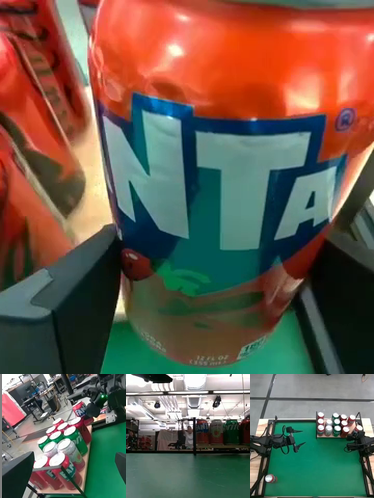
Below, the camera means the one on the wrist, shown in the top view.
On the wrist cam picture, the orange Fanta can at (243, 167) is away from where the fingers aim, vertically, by 3.8 centimeters up.
